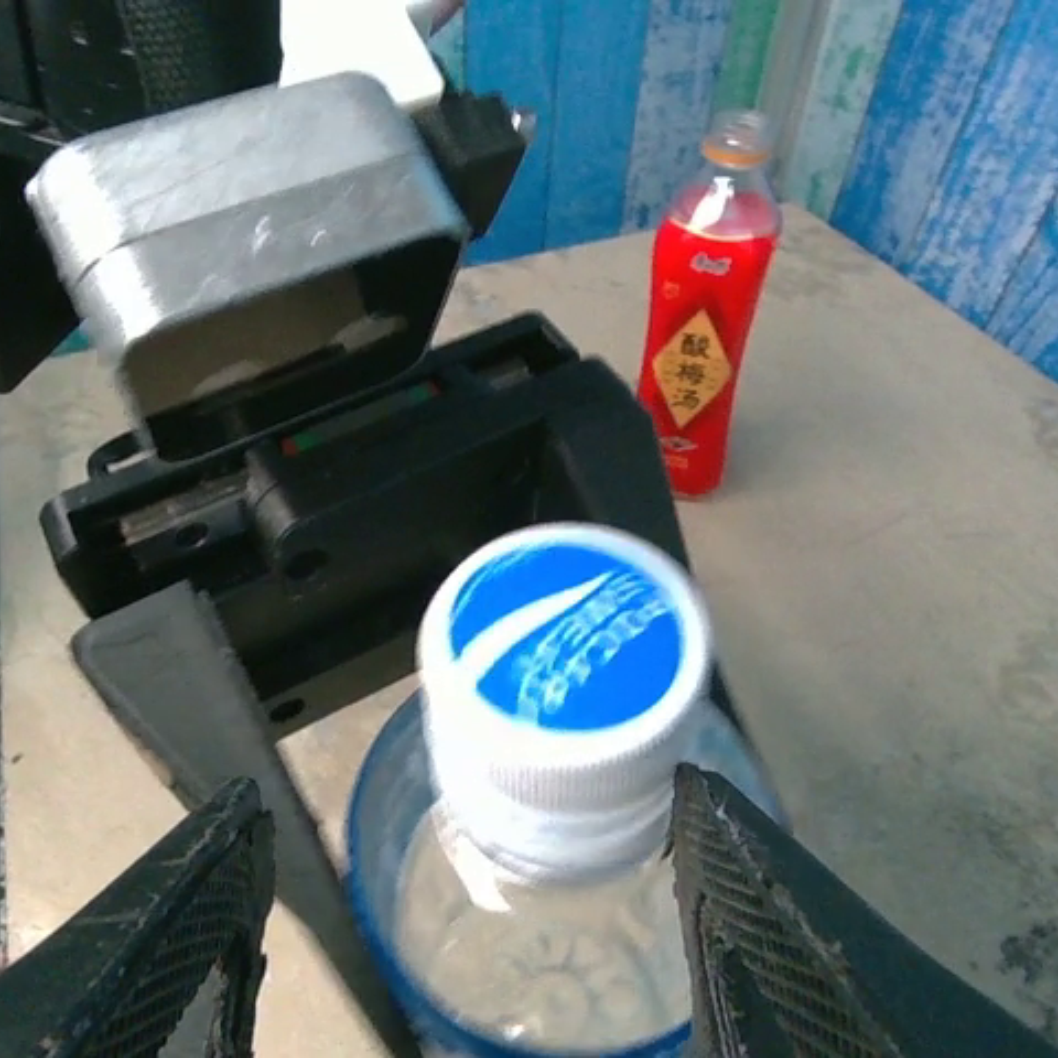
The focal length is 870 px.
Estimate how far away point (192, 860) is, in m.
0.073
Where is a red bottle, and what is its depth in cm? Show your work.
Pixel: (715, 241)
Edges: (653, 289), (751, 312)
Size in pixels = √((751 - 653)² + (312 - 289)²) = 101 px
Real size ≈ 5.0 cm
Distance from the camera = focal length × real size / size in pixels = 870 × 5.0 / 101 = 43.1 cm
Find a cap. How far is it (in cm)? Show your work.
Pixel: (563, 640)
Edges: (565, 523), (565, 873)
Size in pixels = 873 - 523 = 350 px
Real size ≈ 3.8 cm
Distance from the camera = focal length × real size / size in pixels = 870 × 3.8 / 350 = 9.4 cm
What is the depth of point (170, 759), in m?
0.123
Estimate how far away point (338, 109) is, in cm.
9.4
